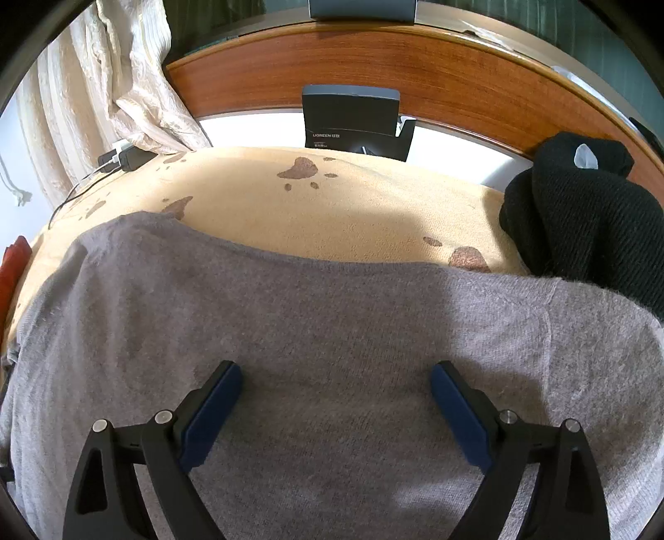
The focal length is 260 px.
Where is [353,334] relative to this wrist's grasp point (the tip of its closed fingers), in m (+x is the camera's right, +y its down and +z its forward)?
(0.008, -0.016, -0.007)

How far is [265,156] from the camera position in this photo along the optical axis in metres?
0.26

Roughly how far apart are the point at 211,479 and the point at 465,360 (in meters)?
0.13

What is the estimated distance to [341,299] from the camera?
13.4 cm

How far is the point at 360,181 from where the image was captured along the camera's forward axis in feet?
0.73

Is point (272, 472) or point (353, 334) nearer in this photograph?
point (272, 472)

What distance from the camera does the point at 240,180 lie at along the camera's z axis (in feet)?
0.75

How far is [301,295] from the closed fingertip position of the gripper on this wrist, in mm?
41

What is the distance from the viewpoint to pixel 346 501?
0.08 meters

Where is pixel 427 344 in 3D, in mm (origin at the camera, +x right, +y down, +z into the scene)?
(45, 25, 118)

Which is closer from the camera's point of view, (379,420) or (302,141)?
(379,420)

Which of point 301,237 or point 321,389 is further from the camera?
point 301,237

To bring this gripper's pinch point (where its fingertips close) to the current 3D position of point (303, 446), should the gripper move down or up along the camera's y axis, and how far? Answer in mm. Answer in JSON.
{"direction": "down", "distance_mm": 27}

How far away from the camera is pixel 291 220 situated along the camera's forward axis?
0.18m

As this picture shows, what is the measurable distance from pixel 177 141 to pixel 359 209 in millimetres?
340

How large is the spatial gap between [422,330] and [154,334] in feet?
0.49

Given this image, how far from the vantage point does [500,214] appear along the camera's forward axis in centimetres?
18.5

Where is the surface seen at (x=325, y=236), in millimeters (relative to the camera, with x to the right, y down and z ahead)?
(-7, -38, 174)

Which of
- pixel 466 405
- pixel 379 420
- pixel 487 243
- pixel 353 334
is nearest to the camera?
pixel 466 405

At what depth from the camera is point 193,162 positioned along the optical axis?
27.6cm

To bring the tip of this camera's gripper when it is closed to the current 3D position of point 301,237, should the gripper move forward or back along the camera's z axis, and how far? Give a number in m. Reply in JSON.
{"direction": "forward", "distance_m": 0.045}

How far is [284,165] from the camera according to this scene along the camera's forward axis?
24.5cm

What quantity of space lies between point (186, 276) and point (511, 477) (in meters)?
0.18

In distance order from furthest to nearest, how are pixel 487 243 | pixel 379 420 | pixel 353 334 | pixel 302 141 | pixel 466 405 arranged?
1. pixel 302 141
2. pixel 487 243
3. pixel 353 334
4. pixel 379 420
5. pixel 466 405

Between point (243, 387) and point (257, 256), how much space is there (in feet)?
0.27

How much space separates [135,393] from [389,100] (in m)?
0.30

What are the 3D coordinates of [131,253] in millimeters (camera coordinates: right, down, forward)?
(-163, -32, 156)
